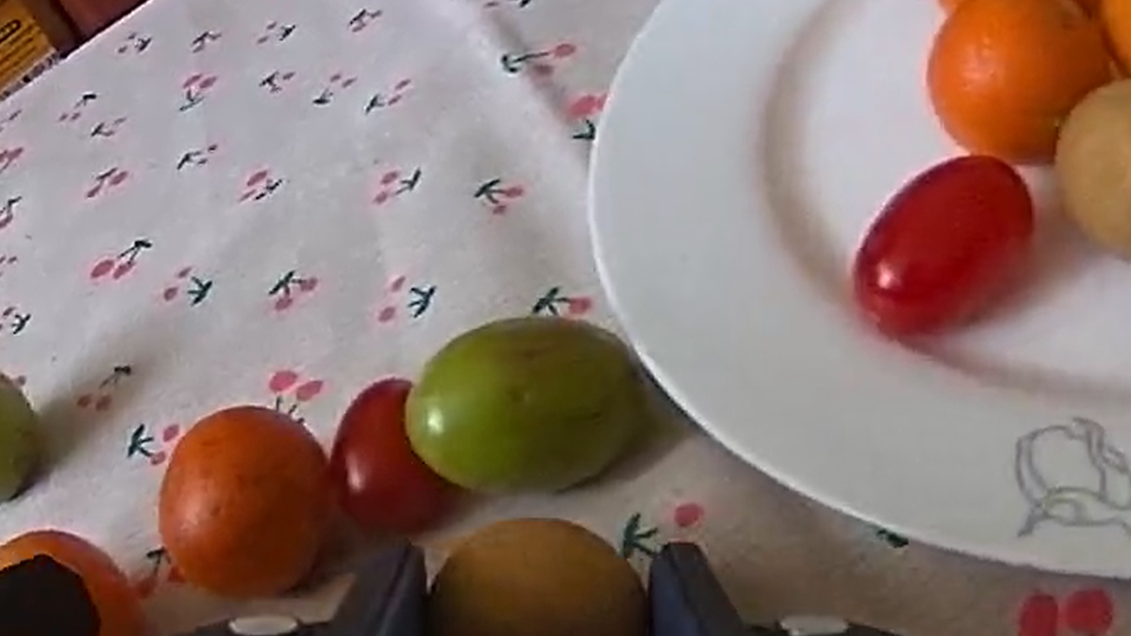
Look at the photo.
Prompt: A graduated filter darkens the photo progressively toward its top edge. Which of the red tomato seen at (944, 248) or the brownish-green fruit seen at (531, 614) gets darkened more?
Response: The red tomato.

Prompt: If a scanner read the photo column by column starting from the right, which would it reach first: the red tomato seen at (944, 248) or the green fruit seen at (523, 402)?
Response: The red tomato.

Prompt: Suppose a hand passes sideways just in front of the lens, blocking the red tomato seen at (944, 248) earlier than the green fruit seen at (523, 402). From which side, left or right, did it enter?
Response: Right.

